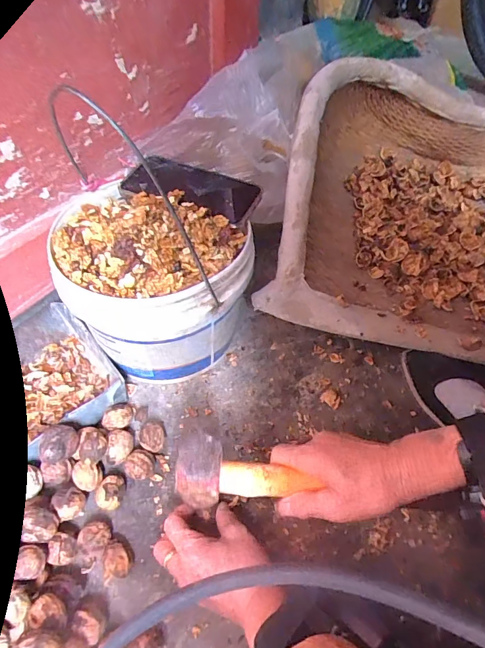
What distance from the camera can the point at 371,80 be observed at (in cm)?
63.6

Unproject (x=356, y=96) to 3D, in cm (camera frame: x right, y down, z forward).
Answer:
(19.7, -39.5, 68.6)

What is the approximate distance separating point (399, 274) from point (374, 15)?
1.195 metres

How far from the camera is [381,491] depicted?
0.975 feet

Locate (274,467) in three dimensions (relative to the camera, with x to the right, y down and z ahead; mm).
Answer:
(28, 123, 340)

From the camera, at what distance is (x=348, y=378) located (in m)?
0.518

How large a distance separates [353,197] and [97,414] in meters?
0.520

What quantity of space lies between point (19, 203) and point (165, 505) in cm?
35.8

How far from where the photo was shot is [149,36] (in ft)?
1.503

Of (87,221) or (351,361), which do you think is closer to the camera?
(87,221)

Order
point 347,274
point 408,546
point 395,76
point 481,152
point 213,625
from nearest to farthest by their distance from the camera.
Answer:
point 213,625 < point 408,546 < point 347,274 < point 395,76 < point 481,152

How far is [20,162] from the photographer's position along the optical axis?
40.7 centimetres

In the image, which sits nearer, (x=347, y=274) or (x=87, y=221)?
(x=87, y=221)

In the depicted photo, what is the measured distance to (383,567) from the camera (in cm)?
39.4

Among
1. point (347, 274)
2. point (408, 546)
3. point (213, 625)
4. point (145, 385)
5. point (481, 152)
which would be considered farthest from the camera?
point (481, 152)

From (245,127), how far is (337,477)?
40.0 centimetres

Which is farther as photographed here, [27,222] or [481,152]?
[481,152]

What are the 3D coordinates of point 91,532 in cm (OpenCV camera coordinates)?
(-14.2, 19.6, 37.3)

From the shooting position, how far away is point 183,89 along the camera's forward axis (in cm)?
52.7

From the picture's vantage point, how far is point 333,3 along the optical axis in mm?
1228

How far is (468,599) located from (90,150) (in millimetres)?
619

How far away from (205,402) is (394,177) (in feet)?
1.783

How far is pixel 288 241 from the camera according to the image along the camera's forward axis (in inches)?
19.97
